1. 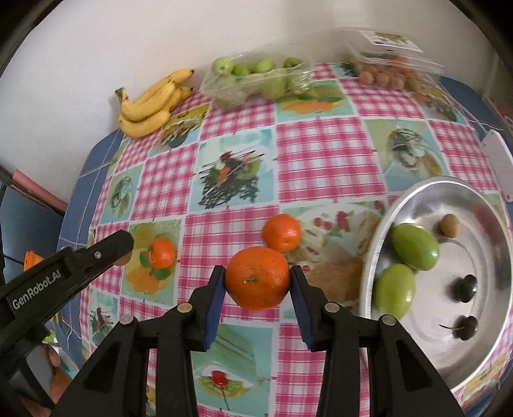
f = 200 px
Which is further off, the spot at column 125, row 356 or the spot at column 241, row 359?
The spot at column 241, row 359

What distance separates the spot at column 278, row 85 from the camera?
23.7 cm

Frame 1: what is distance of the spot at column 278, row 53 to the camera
27.3 cm

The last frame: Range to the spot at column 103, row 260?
9.8 cm

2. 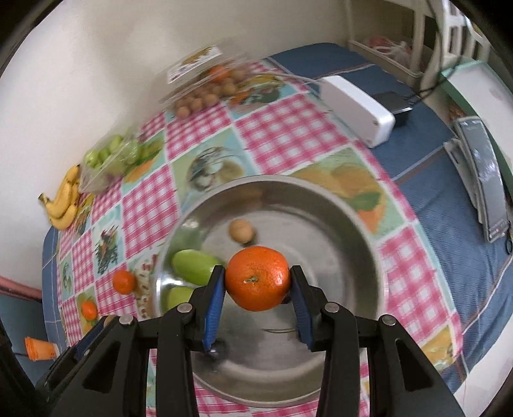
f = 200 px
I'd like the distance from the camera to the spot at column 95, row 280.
27.1 cm

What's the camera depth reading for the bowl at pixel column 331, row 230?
17.7 cm

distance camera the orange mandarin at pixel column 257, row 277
9.9 cm

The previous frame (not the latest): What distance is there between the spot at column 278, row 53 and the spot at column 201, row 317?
41.5 cm

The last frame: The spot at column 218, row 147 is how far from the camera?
26.6 cm

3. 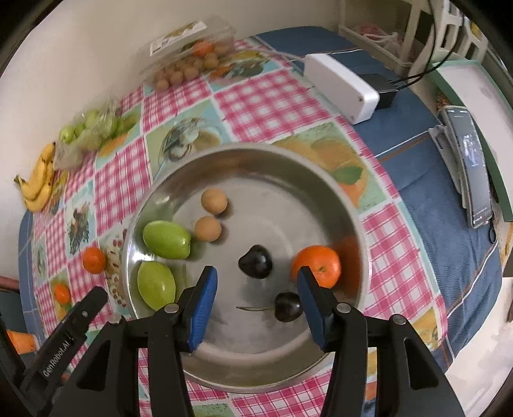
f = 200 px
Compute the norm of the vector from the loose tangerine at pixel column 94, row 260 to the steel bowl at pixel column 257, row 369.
22.6 cm

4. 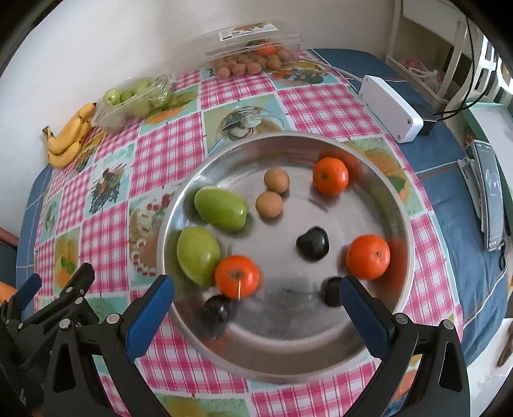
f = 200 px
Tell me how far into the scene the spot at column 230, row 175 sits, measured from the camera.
20.4 cm

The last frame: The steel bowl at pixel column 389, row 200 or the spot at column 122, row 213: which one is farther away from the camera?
The spot at column 122, row 213

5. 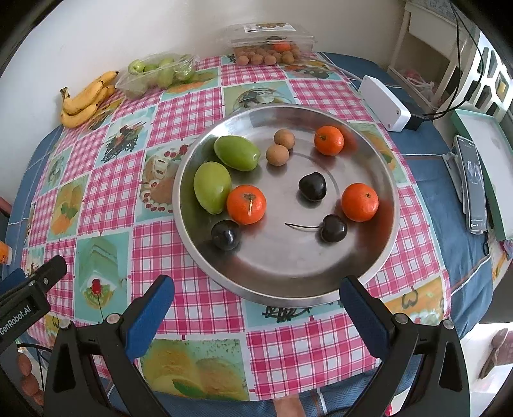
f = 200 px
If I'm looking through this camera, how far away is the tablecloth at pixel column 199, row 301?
16.9 cm

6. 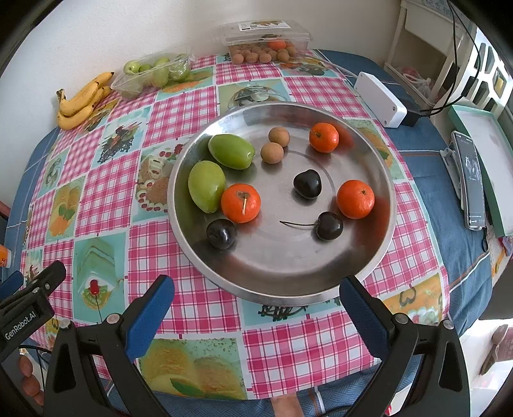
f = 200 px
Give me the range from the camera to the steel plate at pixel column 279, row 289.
15.1 cm

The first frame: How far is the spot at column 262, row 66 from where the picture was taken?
27.3 cm

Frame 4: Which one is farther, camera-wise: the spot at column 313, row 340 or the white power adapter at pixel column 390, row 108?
The white power adapter at pixel column 390, row 108

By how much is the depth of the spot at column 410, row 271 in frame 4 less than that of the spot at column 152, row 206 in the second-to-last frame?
8.8 cm

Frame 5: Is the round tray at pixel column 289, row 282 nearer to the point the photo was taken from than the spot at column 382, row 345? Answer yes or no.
No

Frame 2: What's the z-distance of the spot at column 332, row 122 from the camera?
22.7 cm

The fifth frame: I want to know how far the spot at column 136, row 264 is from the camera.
18.5 cm

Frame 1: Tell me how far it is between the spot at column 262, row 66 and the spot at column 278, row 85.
8.9 cm

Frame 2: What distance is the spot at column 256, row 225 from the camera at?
21.1 cm

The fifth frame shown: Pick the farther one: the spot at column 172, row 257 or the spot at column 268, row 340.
The spot at column 172, row 257

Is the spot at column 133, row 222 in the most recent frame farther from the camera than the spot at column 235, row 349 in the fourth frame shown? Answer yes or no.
Yes

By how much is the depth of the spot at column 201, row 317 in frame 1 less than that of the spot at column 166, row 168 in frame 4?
16.6 cm

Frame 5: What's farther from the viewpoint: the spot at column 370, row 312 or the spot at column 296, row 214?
The spot at column 296, row 214

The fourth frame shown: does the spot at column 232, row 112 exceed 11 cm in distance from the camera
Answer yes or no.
Yes

